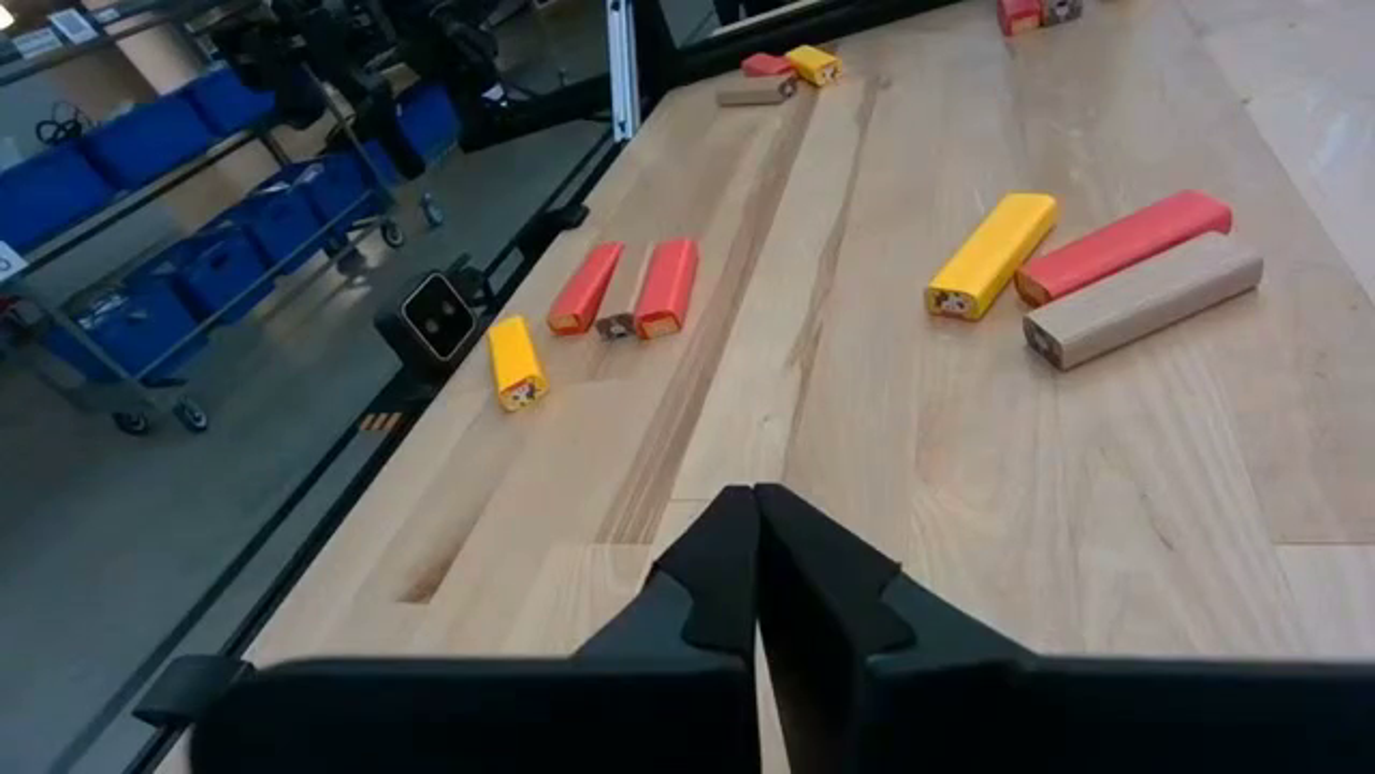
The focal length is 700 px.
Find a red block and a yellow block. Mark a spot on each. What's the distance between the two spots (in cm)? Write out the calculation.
Red block: pixel (1191, 213), depth ≈ 26.4 cm
Yellow block: pixel (961, 291), depth ≈ 28.1 cm
Difference across the image ≈ 8.7 cm
Depth difference = 28.1 - 26.4 = 1.7 cm
Total distance = sqrt(difference across the image^2 + depth difference^2) = sqrt(8.7^2 + 1.7^2) = 8.9 cm
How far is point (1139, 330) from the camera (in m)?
0.243
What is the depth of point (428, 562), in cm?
29.8
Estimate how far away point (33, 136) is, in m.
2.678
